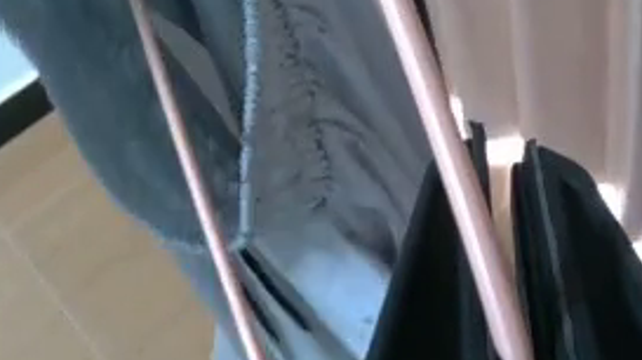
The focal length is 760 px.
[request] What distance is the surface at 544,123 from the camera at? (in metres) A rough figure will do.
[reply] 1.14 m
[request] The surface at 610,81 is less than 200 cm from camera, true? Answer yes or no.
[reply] yes
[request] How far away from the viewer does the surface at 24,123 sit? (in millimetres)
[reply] 1964 mm
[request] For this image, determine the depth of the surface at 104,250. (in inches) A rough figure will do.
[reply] 63 in
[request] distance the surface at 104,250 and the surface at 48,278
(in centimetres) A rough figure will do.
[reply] 13 cm
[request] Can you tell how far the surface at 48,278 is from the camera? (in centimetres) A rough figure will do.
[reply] 163 cm
